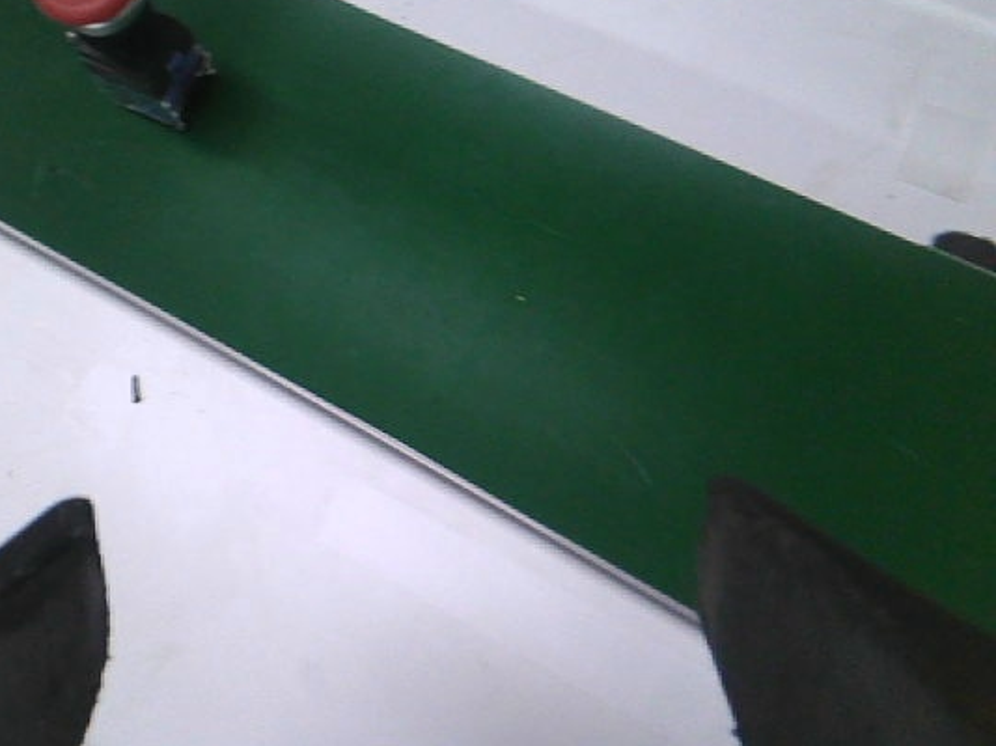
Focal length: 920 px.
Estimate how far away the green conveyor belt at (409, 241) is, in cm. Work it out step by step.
True span: about 14.4 cm
Opposite edges: (340, 405), (484, 65)
Apparent span = sqrt((484 - 340)^2 + (405 - 65)^2) = 369 px
Distance from the camera = focal length * true span / apparent span = 920 * 14.4 / 369 = 35.9 cm
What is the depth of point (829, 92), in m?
0.414
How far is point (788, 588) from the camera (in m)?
0.092
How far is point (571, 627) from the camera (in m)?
0.363
